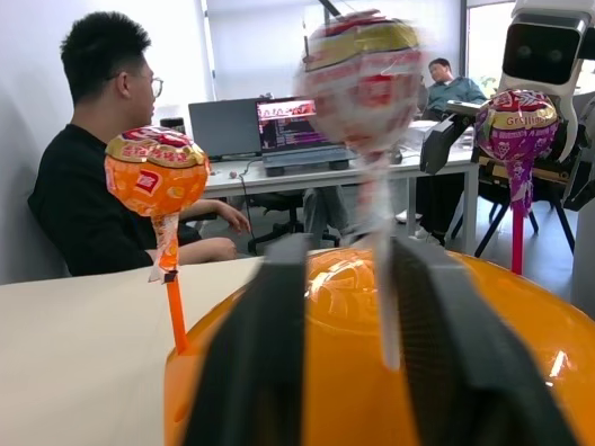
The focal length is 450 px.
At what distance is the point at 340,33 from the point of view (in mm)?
111

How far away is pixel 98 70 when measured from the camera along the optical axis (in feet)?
3.000

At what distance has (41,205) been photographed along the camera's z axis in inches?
35.63

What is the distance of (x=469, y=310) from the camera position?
0.223 feet

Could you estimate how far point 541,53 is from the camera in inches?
10.25

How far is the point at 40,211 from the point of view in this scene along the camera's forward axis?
908mm

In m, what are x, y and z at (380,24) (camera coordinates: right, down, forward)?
(0.021, -0.050, 0.110)

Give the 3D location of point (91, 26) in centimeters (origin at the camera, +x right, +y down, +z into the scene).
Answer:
(-41.5, -39.8, 90.7)

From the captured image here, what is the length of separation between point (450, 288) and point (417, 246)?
0.024 meters

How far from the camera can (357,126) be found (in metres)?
0.108

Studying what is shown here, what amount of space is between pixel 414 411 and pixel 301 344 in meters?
0.030

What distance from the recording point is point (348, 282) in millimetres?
147

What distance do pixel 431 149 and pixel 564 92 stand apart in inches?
3.57

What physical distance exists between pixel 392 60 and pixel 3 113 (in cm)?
101.6

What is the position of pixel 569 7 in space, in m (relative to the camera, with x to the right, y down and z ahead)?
(0.159, -0.127, 0.250)

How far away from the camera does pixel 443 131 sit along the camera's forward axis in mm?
316

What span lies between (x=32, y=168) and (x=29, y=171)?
1.3 cm
